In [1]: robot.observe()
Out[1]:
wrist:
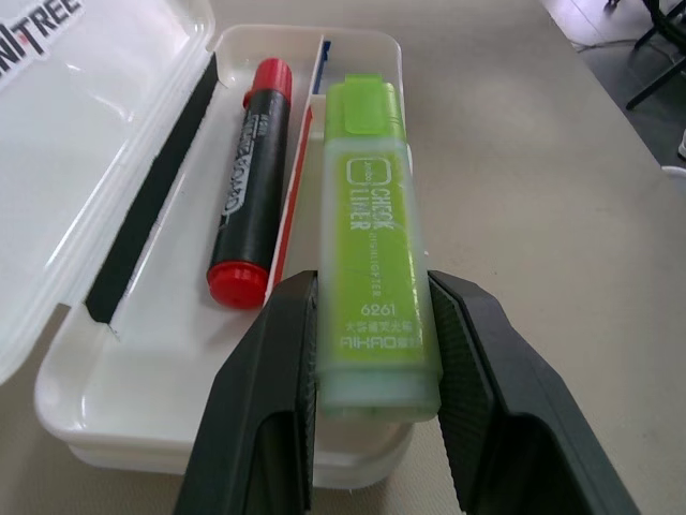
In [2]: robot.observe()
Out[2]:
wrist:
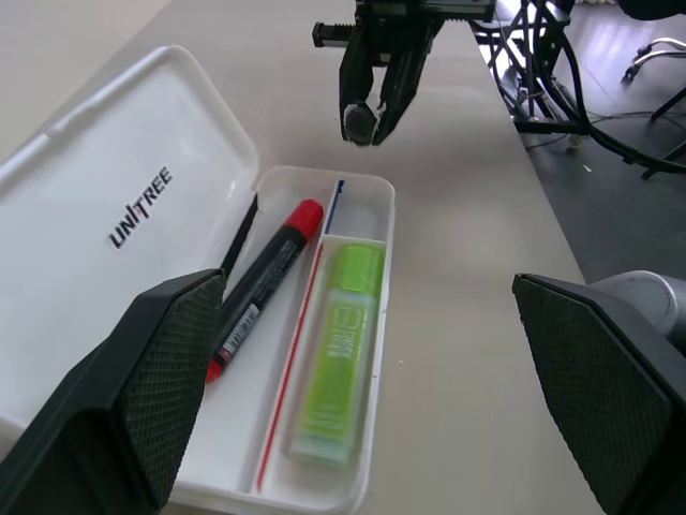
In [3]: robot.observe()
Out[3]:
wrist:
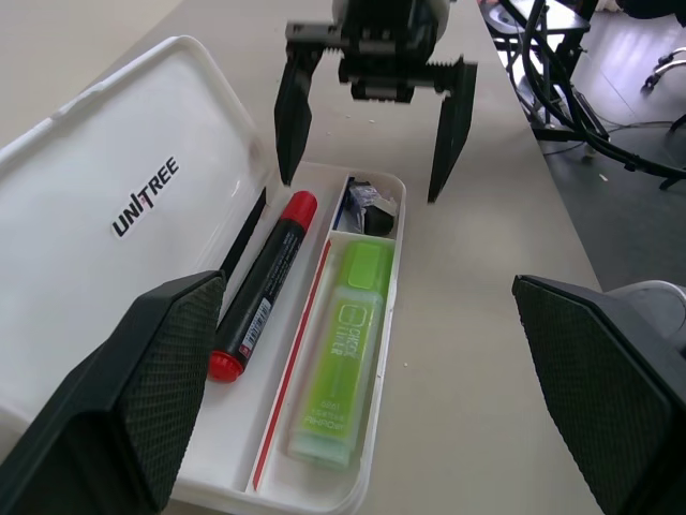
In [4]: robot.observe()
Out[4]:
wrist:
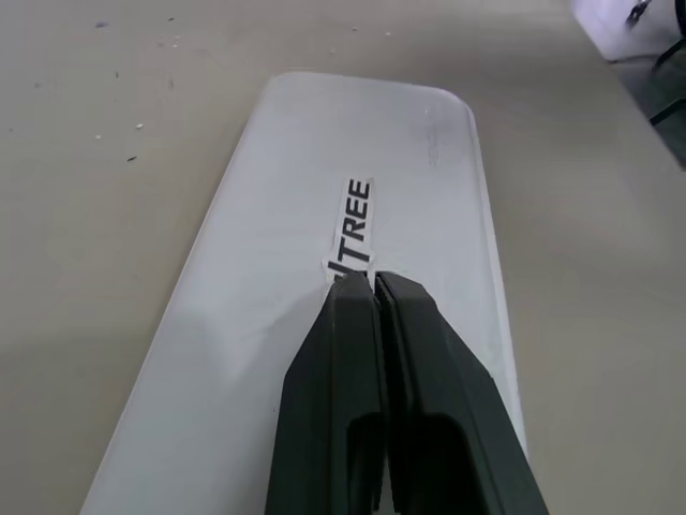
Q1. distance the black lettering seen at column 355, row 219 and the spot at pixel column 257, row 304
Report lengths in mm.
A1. Around 39 mm.

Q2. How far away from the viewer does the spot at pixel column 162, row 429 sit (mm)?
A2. Around 86 mm.

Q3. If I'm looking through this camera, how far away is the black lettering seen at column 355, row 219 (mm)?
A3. Around 124 mm.

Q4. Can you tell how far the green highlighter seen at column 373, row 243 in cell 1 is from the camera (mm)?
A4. Around 94 mm.

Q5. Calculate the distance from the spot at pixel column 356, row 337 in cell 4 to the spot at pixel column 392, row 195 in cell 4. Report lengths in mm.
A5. Around 72 mm.

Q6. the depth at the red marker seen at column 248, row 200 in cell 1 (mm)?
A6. Around 135 mm.

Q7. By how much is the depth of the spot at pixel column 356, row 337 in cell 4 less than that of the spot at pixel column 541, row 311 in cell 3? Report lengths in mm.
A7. 22 mm.

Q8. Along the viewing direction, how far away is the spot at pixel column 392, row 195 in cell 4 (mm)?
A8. Around 131 mm.

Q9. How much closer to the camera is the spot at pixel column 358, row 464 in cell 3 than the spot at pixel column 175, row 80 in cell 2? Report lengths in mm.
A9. 61 mm.

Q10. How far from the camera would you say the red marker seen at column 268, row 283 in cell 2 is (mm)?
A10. Around 215 mm.

